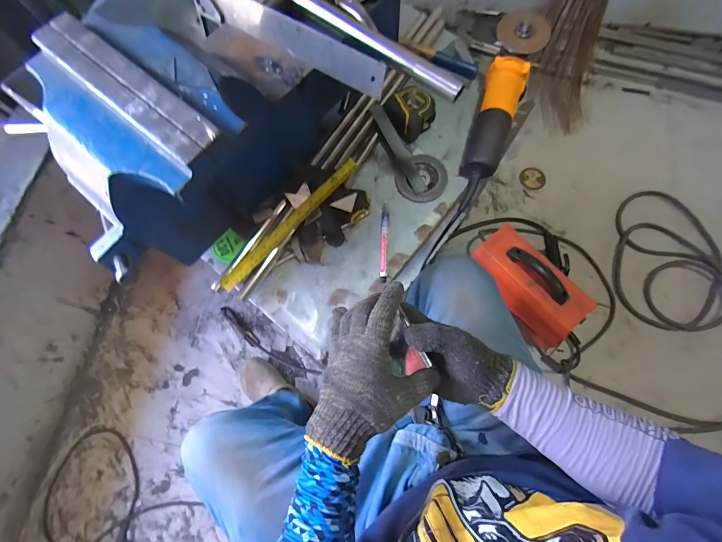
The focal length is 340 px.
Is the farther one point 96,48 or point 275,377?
point 275,377

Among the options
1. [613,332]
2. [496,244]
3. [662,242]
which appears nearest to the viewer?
[496,244]

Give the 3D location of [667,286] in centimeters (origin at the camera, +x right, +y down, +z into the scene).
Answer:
(96.6, 4.9, 107.0)

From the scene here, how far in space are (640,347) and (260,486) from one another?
3.703 ft

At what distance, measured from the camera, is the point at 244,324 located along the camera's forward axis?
1058 mm

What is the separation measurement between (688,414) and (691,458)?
93.9 centimetres

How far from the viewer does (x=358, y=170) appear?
1.977 ft

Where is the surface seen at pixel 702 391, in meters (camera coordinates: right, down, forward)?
(0.981, 0.346, 0.972)

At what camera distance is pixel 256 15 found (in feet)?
1.410

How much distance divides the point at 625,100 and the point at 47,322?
2.049 metres

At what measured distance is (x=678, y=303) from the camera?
1059 millimetres

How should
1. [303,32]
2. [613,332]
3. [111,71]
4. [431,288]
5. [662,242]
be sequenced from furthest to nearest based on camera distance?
[662,242] → [613,332] → [431,288] → [303,32] → [111,71]

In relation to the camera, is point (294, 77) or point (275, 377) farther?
point (275, 377)

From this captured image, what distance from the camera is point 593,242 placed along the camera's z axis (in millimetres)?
1188

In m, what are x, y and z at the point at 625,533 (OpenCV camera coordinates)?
(0.170, 0.168, 0.217)

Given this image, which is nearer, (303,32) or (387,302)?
(387,302)

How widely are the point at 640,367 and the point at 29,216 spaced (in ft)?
5.564

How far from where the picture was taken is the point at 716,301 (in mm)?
1057

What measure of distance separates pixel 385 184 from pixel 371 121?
0.117 m

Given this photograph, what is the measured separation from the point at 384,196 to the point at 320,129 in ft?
0.521

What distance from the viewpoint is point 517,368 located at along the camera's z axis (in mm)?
379

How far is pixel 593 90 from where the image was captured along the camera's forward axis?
126.6 centimetres

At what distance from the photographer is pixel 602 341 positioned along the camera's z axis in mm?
1018
